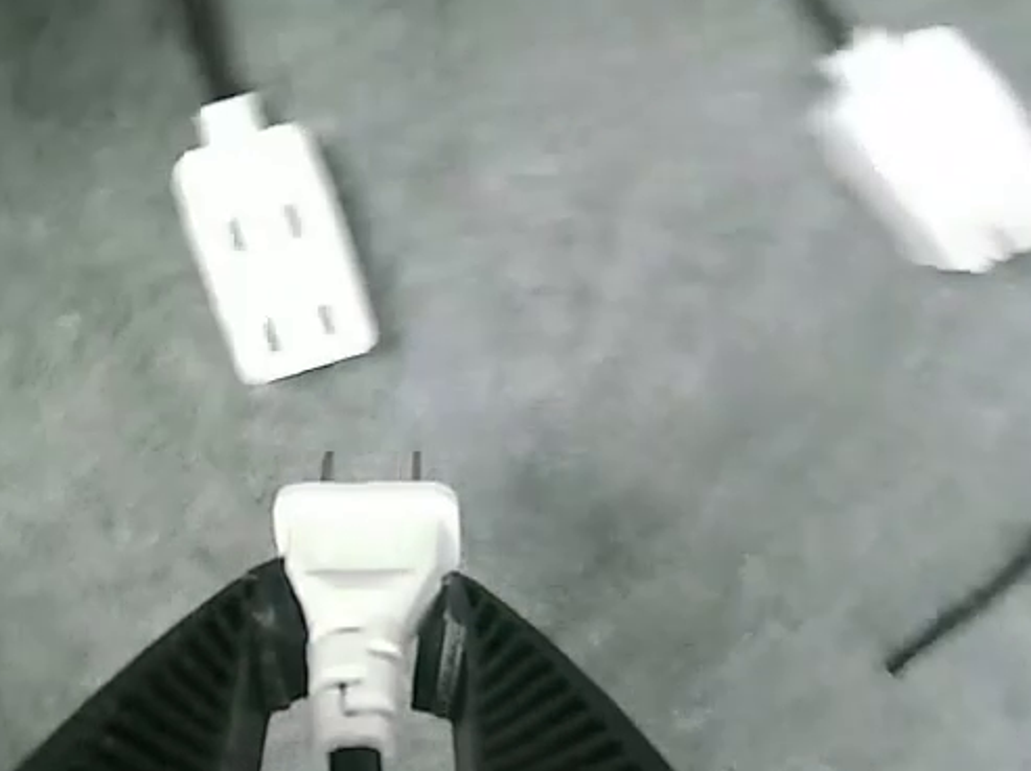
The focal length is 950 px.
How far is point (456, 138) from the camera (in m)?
0.23
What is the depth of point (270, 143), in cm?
20.9
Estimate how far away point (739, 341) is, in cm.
25.9
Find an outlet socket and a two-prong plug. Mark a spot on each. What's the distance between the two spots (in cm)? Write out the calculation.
Outlet socket: pixel (277, 278), depth ≈ 21.4 cm
Two-prong plug: pixel (367, 538), depth ≈ 12.7 cm
Gap across the image ≈ 5.5 cm
Depth gap = 21.4 - 12.7 = 8.7 cm
Distance = √(gap across the image² + depth gap²) = √(5.5² + 8.7²) = 10.3 cm
